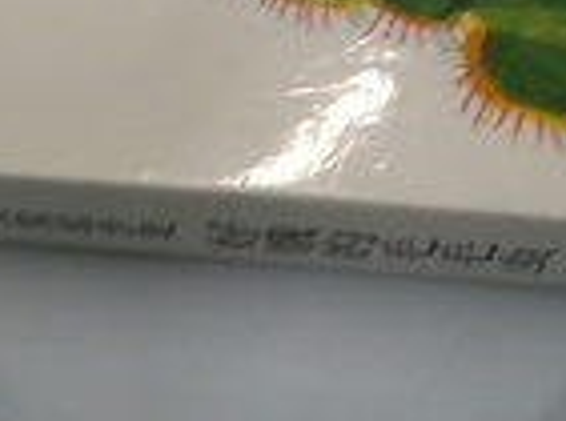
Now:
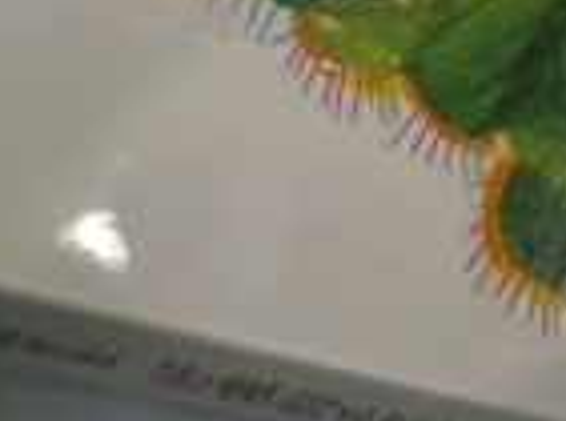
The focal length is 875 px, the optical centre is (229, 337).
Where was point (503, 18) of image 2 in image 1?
moved
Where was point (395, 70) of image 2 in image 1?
moved
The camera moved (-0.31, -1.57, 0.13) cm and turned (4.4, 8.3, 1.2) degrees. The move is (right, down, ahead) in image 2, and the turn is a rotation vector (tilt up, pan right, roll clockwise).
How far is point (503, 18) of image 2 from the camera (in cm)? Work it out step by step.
In image 1: it moved, so can't triangulate
Depth by eye ~ 8.2 cm
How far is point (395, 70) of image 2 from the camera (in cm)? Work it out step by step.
In image 1: it moved, so can't triangulate
Depth by eye ~ 7.9 cm
